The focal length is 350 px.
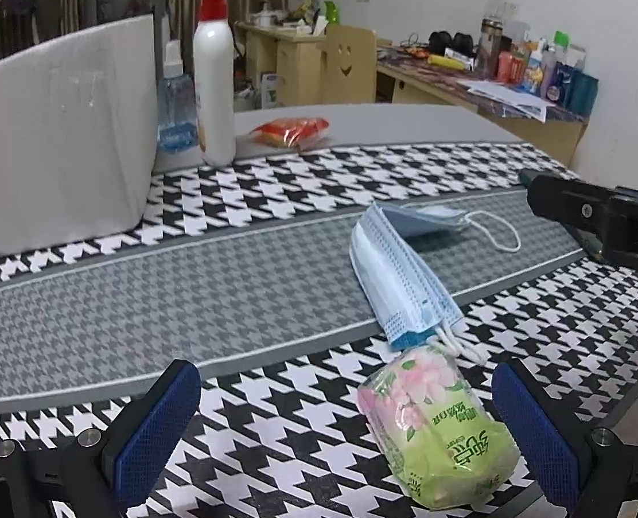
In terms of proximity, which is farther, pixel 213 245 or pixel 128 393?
pixel 213 245

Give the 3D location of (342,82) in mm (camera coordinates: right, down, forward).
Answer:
(74, -625, 1144)

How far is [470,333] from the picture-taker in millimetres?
194

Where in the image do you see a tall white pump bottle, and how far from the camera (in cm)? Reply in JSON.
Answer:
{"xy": [214, 89], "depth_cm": 28.6}

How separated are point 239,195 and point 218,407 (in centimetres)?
19.2

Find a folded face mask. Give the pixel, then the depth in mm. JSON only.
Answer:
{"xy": [400, 279], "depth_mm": 194}

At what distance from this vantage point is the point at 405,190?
1.048 feet

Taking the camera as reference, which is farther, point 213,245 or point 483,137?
point 483,137

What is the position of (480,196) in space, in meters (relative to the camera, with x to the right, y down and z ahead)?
(0.161, -0.063, 0.324)

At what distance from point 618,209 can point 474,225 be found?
220mm

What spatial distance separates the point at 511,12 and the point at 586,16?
333 mm

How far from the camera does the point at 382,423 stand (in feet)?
0.467

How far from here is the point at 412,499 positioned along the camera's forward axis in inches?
4.82

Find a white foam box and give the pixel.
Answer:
[50, 135]

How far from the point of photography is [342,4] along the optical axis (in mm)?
2027

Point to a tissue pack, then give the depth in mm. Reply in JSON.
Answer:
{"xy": [438, 439], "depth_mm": 123}

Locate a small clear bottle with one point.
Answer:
(174, 106)

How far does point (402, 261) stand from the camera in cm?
19.7

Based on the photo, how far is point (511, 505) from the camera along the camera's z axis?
0.114 m

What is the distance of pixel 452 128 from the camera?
1.569 ft

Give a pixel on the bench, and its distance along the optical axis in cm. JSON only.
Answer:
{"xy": [171, 284], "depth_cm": 21.4}

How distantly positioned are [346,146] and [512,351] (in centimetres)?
29.0

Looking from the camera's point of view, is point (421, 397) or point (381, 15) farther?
point (381, 15)
